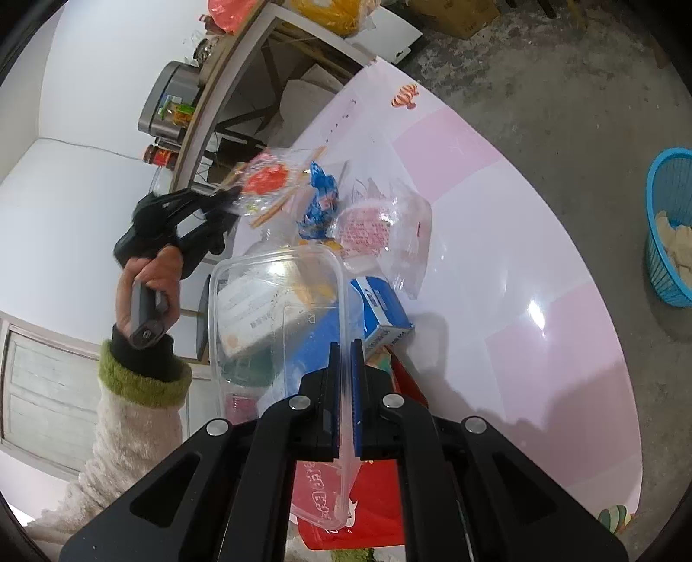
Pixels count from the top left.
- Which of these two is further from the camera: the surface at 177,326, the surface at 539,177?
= surface at 177,326
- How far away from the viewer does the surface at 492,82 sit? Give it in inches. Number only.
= 24.1
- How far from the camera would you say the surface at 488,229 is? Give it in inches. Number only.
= 5.6
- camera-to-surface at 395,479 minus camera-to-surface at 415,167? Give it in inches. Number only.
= -2.4
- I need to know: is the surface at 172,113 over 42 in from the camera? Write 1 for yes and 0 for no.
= 0
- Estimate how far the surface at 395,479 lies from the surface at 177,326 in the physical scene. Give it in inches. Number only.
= 64.0
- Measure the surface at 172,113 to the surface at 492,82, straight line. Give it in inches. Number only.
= 40.6
